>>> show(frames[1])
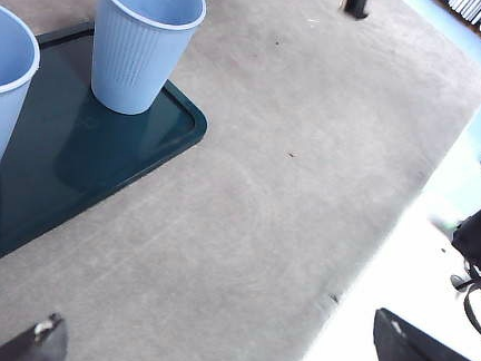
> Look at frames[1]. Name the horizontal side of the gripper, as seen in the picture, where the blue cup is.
left
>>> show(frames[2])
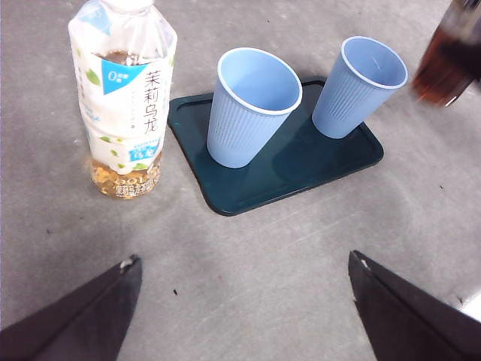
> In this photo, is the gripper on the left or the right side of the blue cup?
left
